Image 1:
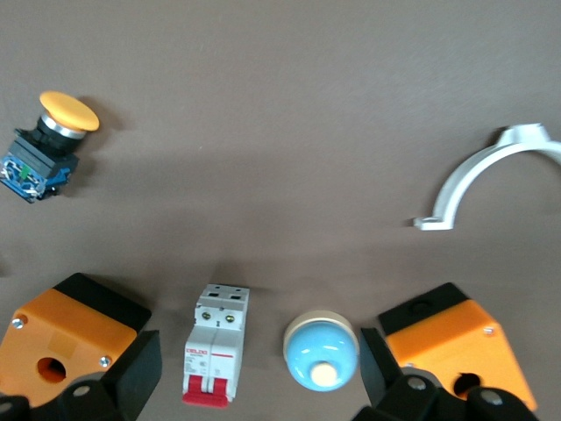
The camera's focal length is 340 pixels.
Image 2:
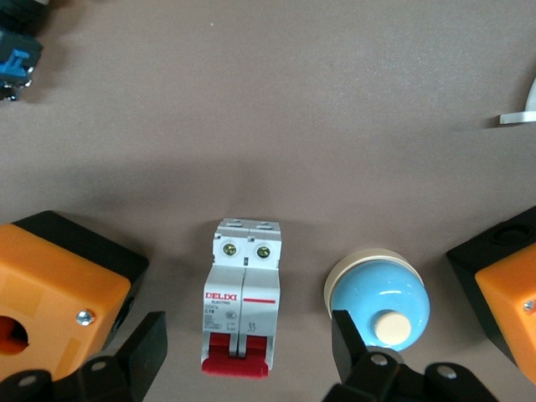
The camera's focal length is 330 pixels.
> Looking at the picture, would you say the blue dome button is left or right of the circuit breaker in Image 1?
Right.
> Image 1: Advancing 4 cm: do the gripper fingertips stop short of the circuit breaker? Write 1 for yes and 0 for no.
1
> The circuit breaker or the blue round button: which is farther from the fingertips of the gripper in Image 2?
The blue round button.
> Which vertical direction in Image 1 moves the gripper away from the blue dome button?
Up.
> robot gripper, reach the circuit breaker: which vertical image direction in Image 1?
Down.
